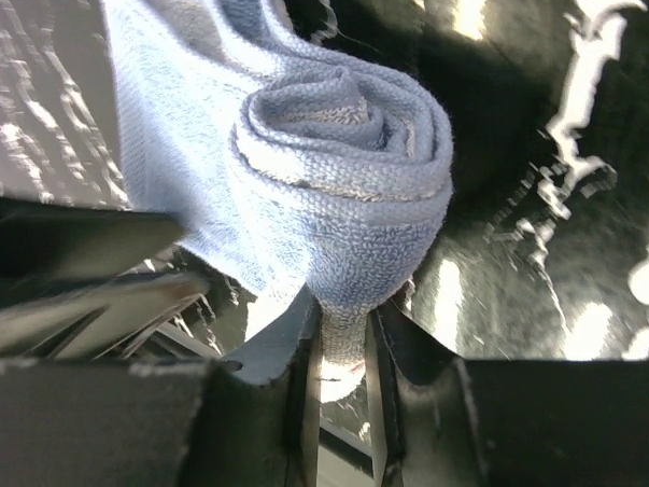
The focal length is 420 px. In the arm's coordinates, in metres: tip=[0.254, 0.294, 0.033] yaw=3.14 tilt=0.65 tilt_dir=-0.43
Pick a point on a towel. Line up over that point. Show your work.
Towel: pixel (299, 155)
Where the gripper would land: (379, 253)
Gap right in the image ≈ 0.007 m (as if seen from straight overhead; perspective puts the point's pixel left of the landing spot)
Gap up in the image ≈ 0.062 m
Image right, in the arm's axes = (cos(yaw), sin(yaw)) = (cos(3.14), sin(3.14)) = (-1.000, 0.002)
Image up, in the arm's axes = (-sin(yaw), cos(yaw)) = (-0.002, -1.000)
Move = gap right × image right + gap up × image up = 0.007 × (-1.000, 0.002) + 0.062 × (-0.002, -1.000) = (-0.007, -0.062) m
Goal = tip + move = (0.254, 0.294) + (-0.007, -0.062) = (0.247, 0.232) m
Distance to move = √((-0.007)² + (-0.062)²) = 0.062 m
Already lined up (within 0.02 m)? 0.062 ≥ 0.02, so no
